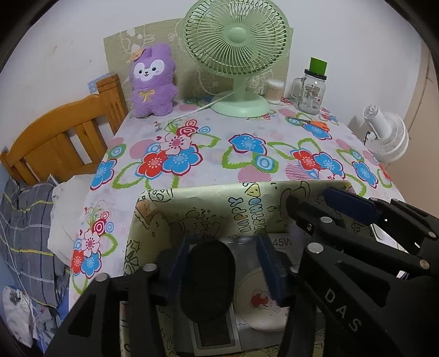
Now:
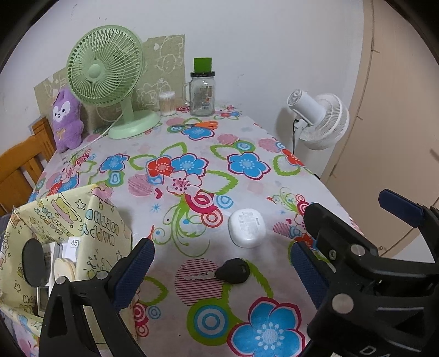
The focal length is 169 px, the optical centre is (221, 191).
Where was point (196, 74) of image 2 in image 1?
[311, 73]
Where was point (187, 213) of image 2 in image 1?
hidden
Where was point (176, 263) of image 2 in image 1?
hidden
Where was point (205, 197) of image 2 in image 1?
hidden
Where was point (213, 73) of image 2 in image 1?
[324, 77]
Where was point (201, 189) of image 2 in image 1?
hidden
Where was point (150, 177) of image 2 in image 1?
[304, 169]
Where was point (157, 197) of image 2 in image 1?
hidden
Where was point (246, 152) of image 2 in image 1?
[360, 162]
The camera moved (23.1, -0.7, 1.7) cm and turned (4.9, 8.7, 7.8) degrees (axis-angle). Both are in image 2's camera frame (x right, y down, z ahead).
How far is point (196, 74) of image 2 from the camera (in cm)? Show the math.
In image 1: (311, 73)
Lens distortion: too large to triangulate
Depth by eye: about 38.5 cm
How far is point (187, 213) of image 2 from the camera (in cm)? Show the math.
In image 1: hidden, so can't triangulate
Depth by eye: about 23.6 cm
